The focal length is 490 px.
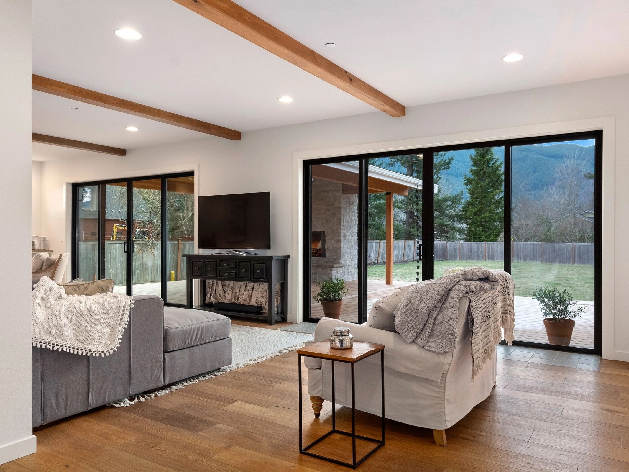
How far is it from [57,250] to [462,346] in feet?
26.7

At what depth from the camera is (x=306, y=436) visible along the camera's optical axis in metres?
2.64

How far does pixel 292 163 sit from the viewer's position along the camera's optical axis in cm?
614

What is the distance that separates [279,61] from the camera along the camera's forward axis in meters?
3.99

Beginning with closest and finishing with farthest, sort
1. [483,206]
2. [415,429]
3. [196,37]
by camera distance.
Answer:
1. [415,429]
2. [196,37]
3. [483,206]

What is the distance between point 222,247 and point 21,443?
4322 millimetres

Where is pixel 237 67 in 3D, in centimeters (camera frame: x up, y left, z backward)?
(142, 65, -414)

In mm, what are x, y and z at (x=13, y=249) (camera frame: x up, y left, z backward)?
(-67, 1468, -2412)

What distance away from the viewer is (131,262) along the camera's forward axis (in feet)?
26.1

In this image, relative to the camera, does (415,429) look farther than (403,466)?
Yes

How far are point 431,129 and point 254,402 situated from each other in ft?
11.1

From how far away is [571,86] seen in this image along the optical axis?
4.42 metres

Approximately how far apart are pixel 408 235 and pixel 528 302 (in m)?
1.42

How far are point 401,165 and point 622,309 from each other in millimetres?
2580

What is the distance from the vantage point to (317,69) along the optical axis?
12.5 ft

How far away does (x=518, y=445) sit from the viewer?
2.49 meters

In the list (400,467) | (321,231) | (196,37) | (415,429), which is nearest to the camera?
(400,467)

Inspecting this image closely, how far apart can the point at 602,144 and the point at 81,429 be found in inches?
183

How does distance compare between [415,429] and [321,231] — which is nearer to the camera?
[415,429]

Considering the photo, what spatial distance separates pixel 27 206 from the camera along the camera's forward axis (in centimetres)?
248

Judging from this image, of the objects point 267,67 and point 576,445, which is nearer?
point 576,445

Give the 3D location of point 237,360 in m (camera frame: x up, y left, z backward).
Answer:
(-1.08, 0.67, -4.28)

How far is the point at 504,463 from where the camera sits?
2.29 m
